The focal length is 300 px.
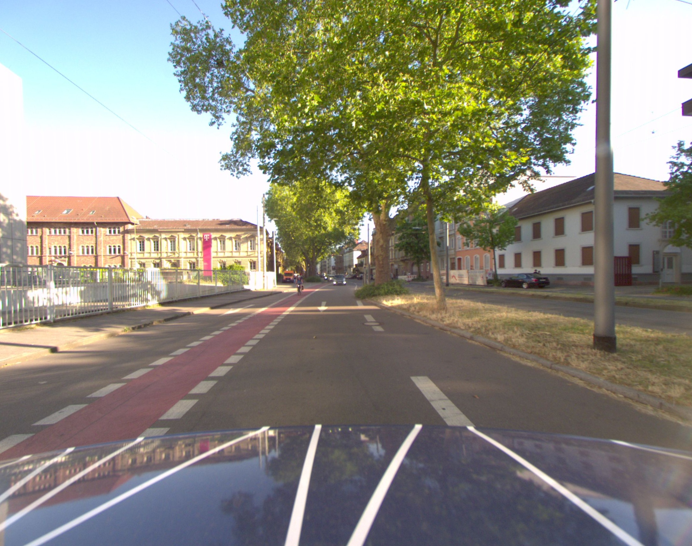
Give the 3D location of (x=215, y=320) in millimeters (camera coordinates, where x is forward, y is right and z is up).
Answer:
(11500, -5345, -1916)

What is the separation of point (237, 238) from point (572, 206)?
47.4 meters

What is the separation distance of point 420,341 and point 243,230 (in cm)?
5146

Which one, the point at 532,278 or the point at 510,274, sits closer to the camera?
the point at 532,278

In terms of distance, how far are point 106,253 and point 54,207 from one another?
45.2 ft

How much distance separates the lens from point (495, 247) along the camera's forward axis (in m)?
38.1

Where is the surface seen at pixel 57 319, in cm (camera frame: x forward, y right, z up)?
(974, -1051, -167)

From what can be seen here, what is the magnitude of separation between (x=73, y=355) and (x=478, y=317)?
10.7 m

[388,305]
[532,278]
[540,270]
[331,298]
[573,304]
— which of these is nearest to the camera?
[388,305]

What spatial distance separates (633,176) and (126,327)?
148 ft

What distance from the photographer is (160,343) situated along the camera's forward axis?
745 centimetres

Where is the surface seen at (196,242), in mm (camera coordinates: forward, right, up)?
(51873, -27676, 5645)

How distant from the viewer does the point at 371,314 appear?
11.9 metres

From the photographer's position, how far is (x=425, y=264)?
63265mm

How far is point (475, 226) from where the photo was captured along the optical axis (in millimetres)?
38440

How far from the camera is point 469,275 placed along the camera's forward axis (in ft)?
126

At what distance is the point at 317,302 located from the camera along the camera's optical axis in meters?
17.5

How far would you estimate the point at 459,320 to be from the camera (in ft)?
29.4

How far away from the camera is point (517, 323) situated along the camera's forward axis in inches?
324

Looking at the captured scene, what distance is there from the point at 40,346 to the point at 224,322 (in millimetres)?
5017

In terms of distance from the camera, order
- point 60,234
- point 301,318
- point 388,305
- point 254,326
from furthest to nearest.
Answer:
point 60,234
point 388,305
point 301,318
point 254,326

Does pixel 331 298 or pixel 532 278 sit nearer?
pixel 331 298

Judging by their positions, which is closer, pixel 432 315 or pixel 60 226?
pixel 432 315
